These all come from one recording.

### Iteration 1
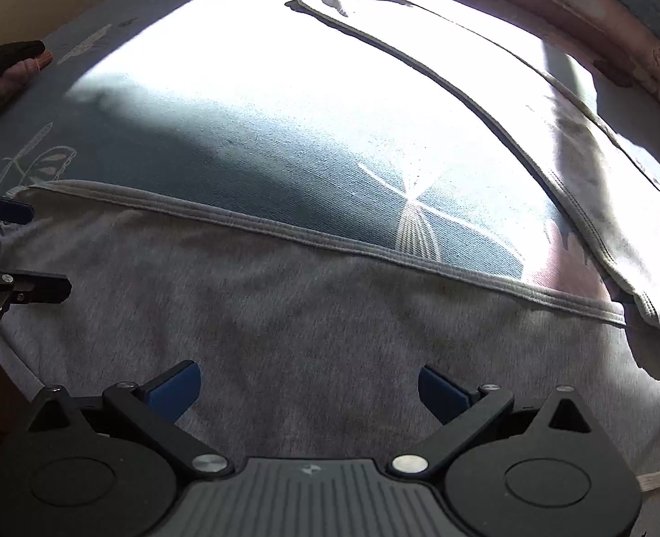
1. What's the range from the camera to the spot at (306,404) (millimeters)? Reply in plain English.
Maybe 165mm.
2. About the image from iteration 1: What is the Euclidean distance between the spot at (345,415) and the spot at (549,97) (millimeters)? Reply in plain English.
Just about 427mm.
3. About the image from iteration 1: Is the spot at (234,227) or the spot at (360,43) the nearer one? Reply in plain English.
The spot at (234,227), by the look of it.

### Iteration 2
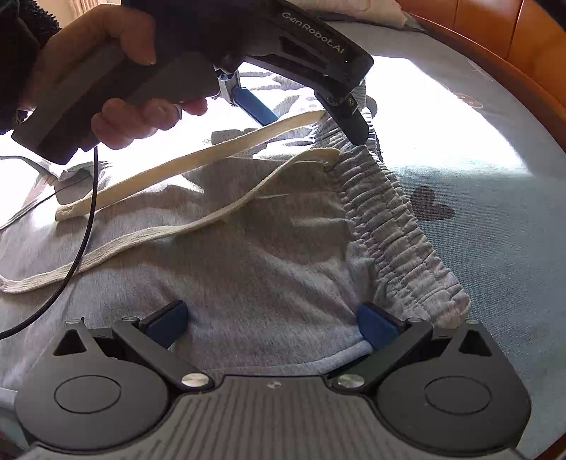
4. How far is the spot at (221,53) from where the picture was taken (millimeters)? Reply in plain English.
Roughly 102mm from the viewpoint.

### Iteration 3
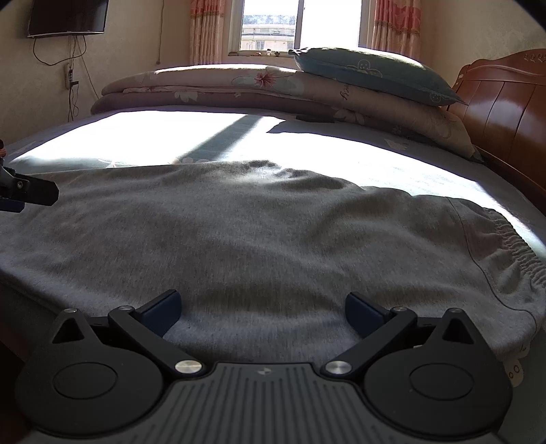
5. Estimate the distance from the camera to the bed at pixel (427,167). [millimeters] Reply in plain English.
I'd say 467mm.
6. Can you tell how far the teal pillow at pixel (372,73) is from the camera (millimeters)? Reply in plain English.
It's 733mm away.
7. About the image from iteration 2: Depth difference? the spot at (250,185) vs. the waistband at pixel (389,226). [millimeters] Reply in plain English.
35mm behind.
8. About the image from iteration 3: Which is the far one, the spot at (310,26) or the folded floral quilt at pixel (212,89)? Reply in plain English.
That would be the spot at (310,26).
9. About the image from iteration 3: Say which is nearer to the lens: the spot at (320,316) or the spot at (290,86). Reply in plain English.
Should be the spot at (320,316).
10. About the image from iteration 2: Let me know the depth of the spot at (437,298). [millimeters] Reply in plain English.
Around 109mm.
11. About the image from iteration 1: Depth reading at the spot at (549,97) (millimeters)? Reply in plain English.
About 320mm from the camera.
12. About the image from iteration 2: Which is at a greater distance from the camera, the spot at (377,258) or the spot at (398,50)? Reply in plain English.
My answer is the spot at (398,50).
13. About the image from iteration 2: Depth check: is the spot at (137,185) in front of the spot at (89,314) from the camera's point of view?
nope
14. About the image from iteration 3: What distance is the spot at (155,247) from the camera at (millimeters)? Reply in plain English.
178mm, roughly.
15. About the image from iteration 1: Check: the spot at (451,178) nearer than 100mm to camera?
nope
